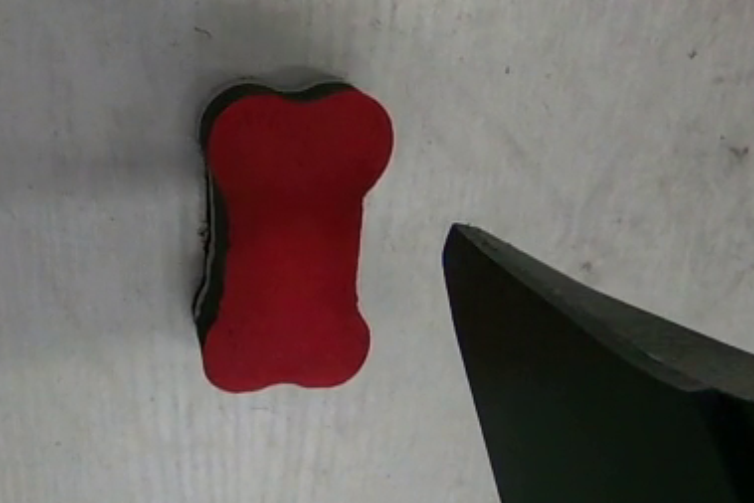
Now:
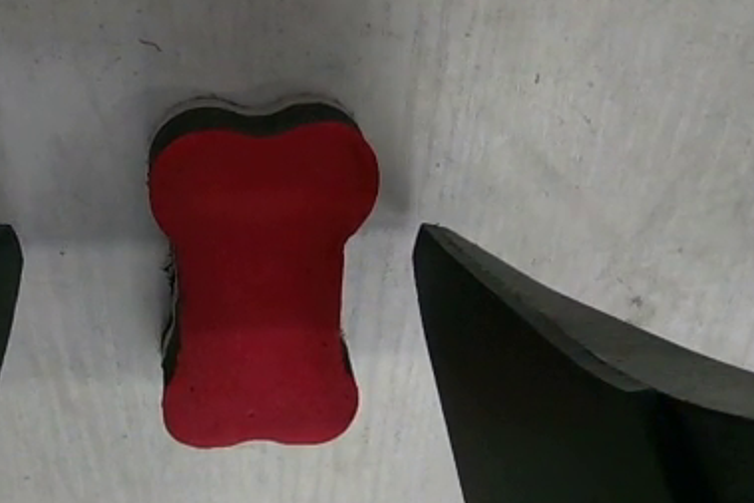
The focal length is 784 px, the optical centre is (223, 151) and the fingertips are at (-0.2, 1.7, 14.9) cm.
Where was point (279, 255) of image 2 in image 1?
[311, 208]
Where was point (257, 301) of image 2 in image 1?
[291, 249]
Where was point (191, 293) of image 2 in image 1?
[236, 242]
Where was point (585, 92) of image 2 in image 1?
[544, 82]
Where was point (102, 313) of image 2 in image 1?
[141, 276]
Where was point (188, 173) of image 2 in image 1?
[240, 134]
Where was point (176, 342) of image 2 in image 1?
[216, 292]
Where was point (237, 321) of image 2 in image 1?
[273, 267]
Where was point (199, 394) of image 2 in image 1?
[236, 338]
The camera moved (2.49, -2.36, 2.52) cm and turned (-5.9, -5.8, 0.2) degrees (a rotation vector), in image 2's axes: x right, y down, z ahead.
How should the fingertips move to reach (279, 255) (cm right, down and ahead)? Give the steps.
In image 1: (311, 208)
Lens distortion: small
Without the rotation = (311, 208) rotated by (5.9, 5.8, -0.2) degrees = (392, 127)
Shift in y = 127 − 255 = -128 px
Pixels from centre = 127 − 151 = -24 px
Depth = (focal length × move down − pixels from centre × move ahead) ÷ shift = (784 × (-2.36) − (-24) × 2.52) ÷ (-128) = (-1850.24 − (-60.48)) ÷ (-128) = -1789.76 ÷ (-128) = 14.0 cm
Right of the camera = (x − centre x) × depth ÷ focal length = (279 − 223) × 14.0 ÷ 784 = 1.0 cm
Down from the camera = (y − centre y) × depth ÷ focal length = (255 − 151) × 14.0 ÷ 784 = 1.9 cm
From the fingertips = (right, down, depth) − fingertips = (1.0, 1.9, 14.0) − (-0.2, 1.7, 14.9) = (1.2, 0.2, -0.9) cm
Is that point where the fingertips would close? yes
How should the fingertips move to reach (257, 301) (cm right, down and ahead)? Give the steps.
In image 1: (291, 249)
Lens distortion: small
Without the rotation = (291, 249) rotated by (5.9, 5.8, -0.2) degrees = (371, 168)
Shift in y = 168 − 301 = -133 px
Pixels from centre = 168 − 151 = 17 px
Depth = (focal length × move down − pixels from centre × move ahead) ÷ shift = (784 × (-2.36) − 17 × 2.52) ÷ (-133) = (-1850.24 − 42.84) ÷ (-133) = -1893.08 ÷ (-133) = 14.2 cm
Right of the camera = (x − centre x) × depth ÷ focal length = (257 − 223) × 14.2 ÷ 784 = 0.6 cm
Down from the camera = (y − centre y) × depth ÷ focal length = (301 − 151) × 14.2 ÷ 784 = 2.7 cm
From the fingertips = (right, down, depth) − fingertips = (0.6, 2.7, 14.2) − (-0.2, 1.7, 14.9) = (0.8, 1.0, -0.7) cm
Is that point where the fingertips would close? yes
